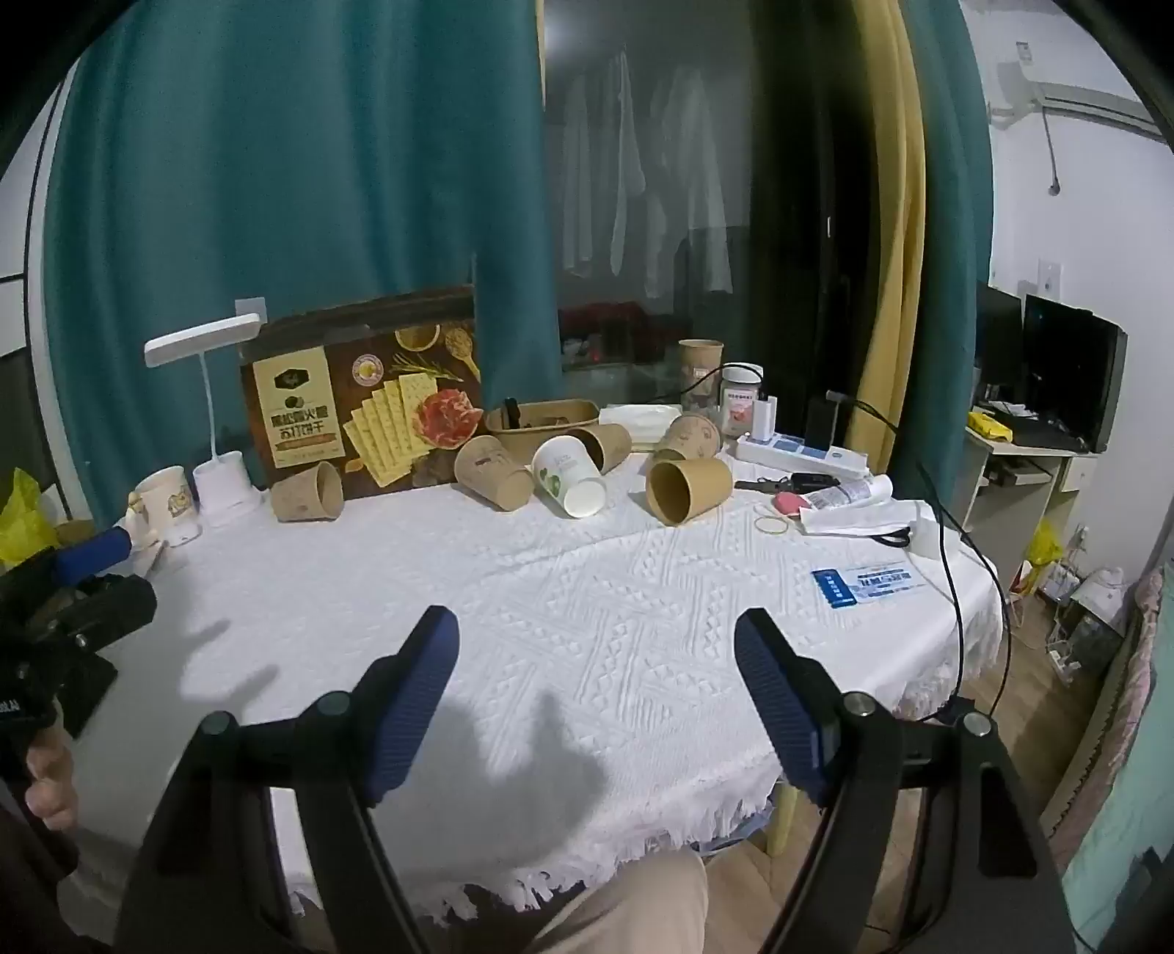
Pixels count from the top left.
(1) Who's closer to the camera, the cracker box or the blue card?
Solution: the blue card
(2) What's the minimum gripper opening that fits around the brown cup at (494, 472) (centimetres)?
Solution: 6.4 centimeters
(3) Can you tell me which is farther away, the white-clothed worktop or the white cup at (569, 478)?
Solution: the white cup
